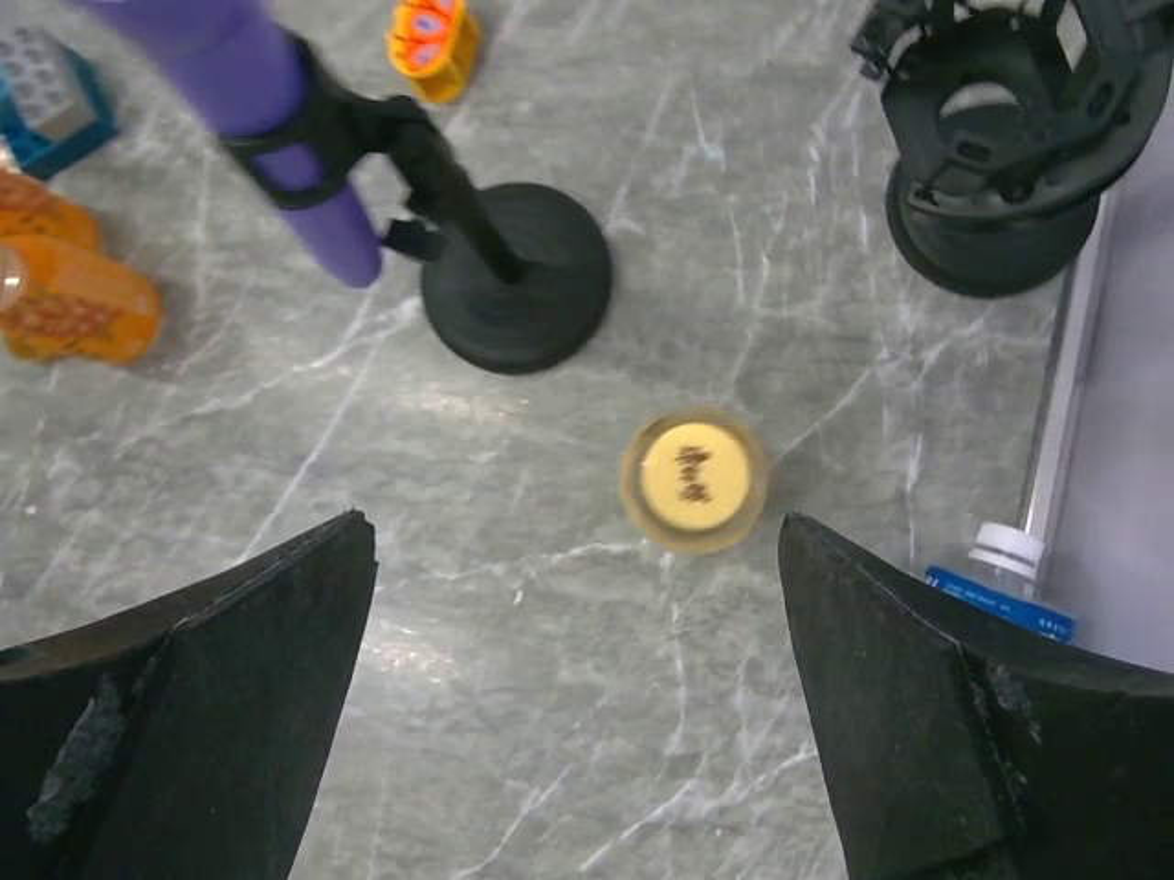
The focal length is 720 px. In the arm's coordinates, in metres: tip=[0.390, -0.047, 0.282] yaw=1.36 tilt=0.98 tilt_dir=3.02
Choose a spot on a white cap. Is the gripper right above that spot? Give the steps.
White cap: pixel (1009, 549)
Where the gripper would land: (654, 512)
Error right in the picture ≈ 0.176 m
Error up in the picture ≈ -0.016 m
Picture right, in the arm's axes = (cos(yaw), sin(yaw)) = (cos(1.36), sin(1.36)) = (0.209, 0.978)
Picture up, in the arm's axes = (-sin(yaw), cos(yaw)) = (-0.978, 0.209)
Move = error right × picture right + error up × picture up = 0.176 × (0.209, 0.978) + (-0.016) × (-0.978, 0.209) = (0.052, 0.169) m
Goal = tip + move = (0.390, -0.047) + (0.052, 0.169) = (0.442, 0.122) m
Length of the move = √(0.052² + 0.169²) = 0.177 m
Lined up (within 0.02 m)? 0.177 ≥ 0.02, so no
